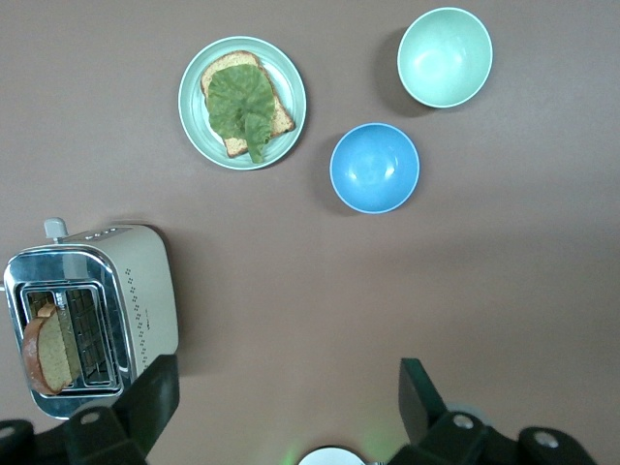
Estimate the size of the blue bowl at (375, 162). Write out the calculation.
True span ≈ 13.5 cm
Edge pixels: (374, 123), (374, 213)
Apparent span = 213 - 123 = 90 px
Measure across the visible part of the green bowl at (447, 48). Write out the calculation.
True span ≈ 13.3 cm
Edge pixels: (397, 57), (491, 57)
Apparent span = 491 - 397 = 94 px
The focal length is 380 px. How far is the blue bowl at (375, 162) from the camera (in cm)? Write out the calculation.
Depth = focal length · true span / apparent span = 380 · 13.5 / 90 = 57.0 cm
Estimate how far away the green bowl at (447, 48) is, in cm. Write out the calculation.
Depth = focal length · true span / apparent span = 380 · 13.3 / 94 = 53.8 cm
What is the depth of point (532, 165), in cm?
61.1
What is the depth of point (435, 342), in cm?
67.5
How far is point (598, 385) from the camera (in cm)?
68.6
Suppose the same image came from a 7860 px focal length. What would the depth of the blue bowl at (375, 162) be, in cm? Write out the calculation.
Depth = focal length · true span / apparent span = 7860 · 13.5 / 90 = 1179.0 cm
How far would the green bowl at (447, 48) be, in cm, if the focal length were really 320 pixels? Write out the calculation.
Depth = focal length · true span / apparent span = 320 · 13.3 / 94 = 45.3 cm
